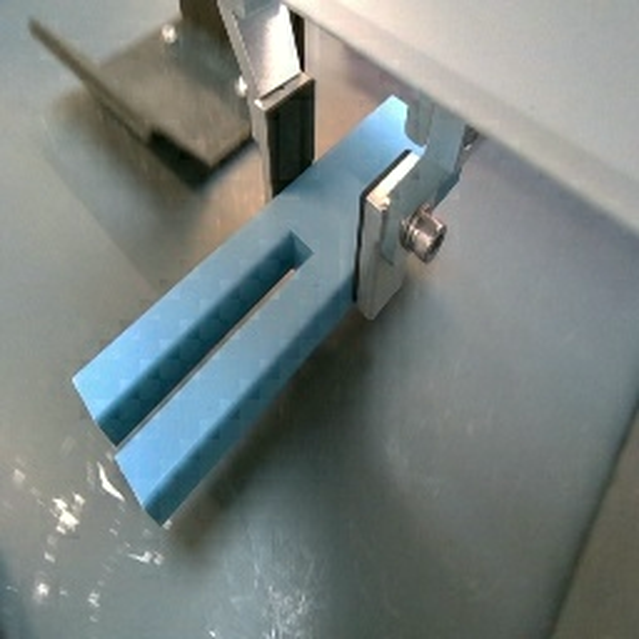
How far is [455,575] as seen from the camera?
0.414 ft

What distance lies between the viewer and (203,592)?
4.91 inches

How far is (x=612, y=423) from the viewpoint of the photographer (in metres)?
0.149

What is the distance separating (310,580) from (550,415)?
0.338 ft

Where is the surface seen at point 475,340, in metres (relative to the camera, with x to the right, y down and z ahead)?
(0.070, 0.007, 0.167)

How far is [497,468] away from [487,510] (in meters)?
0.013

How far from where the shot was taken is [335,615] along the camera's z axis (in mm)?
122

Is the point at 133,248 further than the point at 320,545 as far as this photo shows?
Yes

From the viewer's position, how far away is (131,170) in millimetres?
219

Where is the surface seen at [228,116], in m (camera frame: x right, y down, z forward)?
(-0.049, -0.090, 0.229)

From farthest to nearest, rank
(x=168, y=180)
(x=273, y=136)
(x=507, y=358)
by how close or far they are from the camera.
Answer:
(x=168, y=180) → (x=507, y=358) → (x=273, y=136)

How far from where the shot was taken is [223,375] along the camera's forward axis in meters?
0.119

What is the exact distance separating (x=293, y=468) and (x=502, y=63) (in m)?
0.114

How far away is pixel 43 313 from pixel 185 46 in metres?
0.169

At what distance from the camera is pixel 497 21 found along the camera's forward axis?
6.0 centimetres

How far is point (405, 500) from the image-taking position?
0.450 feet

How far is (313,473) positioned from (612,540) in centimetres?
9.6

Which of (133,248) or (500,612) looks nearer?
(500,612)

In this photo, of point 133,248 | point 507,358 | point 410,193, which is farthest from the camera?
point 133,248

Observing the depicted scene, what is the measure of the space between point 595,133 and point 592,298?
5.82 inches

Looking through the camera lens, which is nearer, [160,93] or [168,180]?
[168,180]

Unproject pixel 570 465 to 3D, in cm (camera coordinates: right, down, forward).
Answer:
(9.5, 4.0, 14.2)

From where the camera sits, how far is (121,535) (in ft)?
0.436
